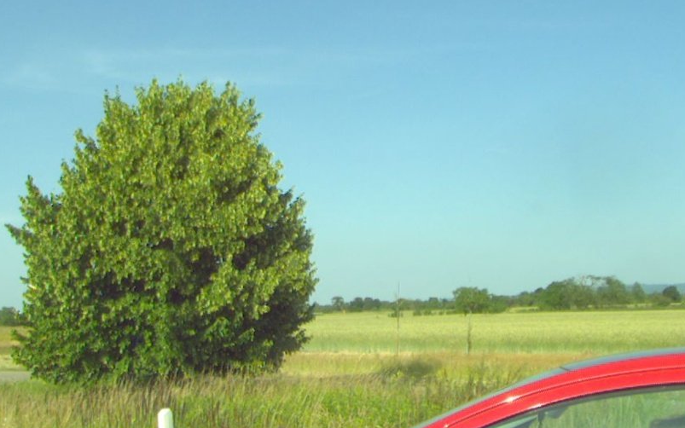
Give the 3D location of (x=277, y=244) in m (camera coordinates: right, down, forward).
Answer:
(-1.49, 0.65, 18.91)

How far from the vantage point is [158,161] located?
17.5 metres

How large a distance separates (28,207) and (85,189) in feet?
4.33

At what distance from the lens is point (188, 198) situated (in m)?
16.9

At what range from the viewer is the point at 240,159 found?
59.7 feet

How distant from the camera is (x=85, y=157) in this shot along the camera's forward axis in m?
17.5

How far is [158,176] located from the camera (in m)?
17.0

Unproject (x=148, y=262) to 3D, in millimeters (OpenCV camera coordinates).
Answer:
(-4001, 915, 16878)

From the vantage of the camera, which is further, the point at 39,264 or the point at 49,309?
the point at 39,264

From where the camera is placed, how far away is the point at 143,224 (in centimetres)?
1790

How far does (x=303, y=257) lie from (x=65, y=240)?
5.10 metres

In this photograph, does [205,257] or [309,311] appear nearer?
[205,257]

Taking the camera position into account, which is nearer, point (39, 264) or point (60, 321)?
point (60, 321)

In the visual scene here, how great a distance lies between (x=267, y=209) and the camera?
18.3 m

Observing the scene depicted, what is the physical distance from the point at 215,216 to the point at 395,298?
1637cm

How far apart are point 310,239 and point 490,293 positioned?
2304 centimetres

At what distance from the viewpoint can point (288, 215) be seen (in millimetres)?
19472

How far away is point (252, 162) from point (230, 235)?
209 centimetres

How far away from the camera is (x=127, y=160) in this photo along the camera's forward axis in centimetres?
1732

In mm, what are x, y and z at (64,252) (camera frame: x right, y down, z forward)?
(-5805, 733, 16946)

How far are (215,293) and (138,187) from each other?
274 cm
